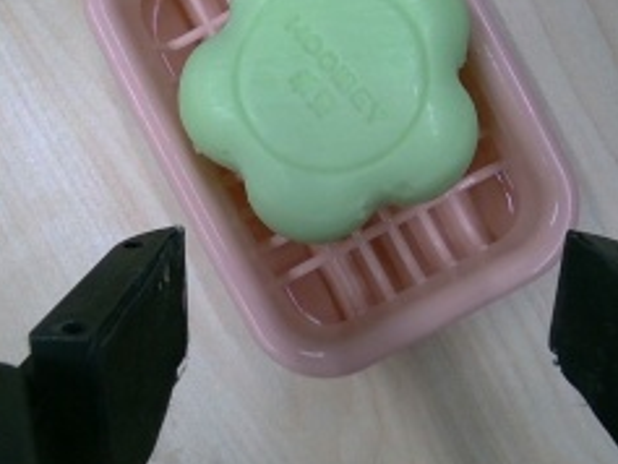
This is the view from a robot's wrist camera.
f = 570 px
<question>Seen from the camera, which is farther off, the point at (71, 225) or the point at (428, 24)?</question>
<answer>Of the pair the point at (71, 225) and the point at (428, 24), the one farther out is the point at (71, 225).</answer>
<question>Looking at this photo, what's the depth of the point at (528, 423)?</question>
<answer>The point at (528, 423) appears at a camera distance of 164 millimeters.</answer>
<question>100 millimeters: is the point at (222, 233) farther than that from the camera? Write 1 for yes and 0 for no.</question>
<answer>1</answer>
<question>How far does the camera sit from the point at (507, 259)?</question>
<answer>The z-distance from the camera to the point at (507, 259) is 133 millimeters.</answer>
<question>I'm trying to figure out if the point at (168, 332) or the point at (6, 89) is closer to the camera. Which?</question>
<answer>Of the two, the point at (168, 332) and the point at (6, 89), the one nearest the camera is the point at (168, 332).</answer>
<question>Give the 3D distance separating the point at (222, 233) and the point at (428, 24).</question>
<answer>The distance separating the point at (222, 233) and the point at (428, 24) is roughly 65 millimeters.</answer>
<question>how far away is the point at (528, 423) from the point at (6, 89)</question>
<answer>Measured point to point, the point at (6, 89) and the point at (528, 423) are 184 millimeters apart.</answer>
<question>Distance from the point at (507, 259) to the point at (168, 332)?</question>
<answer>In the real scene, the point at (168, 332) and the point at (507, 259) are separated by 83 millimeters, point to point.</answer>
